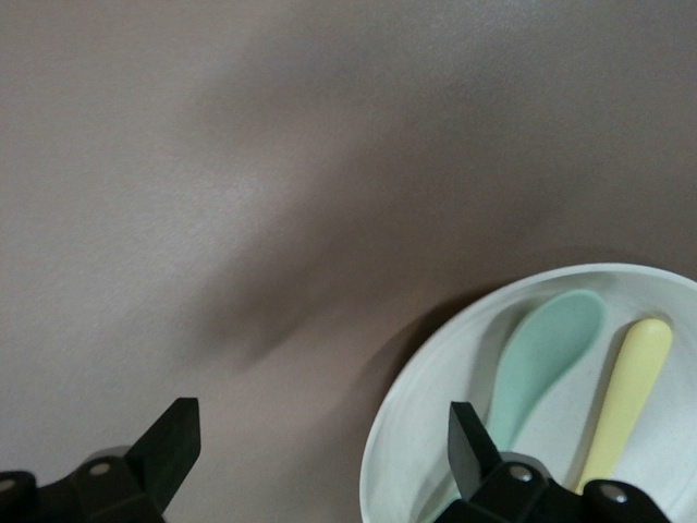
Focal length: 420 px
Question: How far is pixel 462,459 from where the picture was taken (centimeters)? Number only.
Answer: 13.2

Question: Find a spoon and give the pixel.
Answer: 538,360

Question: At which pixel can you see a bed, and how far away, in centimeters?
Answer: No bed visible.

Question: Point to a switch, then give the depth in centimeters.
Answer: Not in the image.

